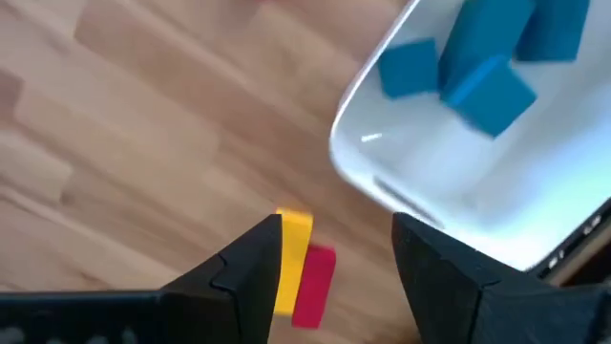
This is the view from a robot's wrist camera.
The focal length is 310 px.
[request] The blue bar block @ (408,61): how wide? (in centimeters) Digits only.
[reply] 3.4
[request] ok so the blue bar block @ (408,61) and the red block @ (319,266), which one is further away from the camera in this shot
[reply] red block
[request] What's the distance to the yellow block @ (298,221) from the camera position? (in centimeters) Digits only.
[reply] 24.1
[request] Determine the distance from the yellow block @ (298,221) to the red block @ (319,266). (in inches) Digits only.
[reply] 1.7
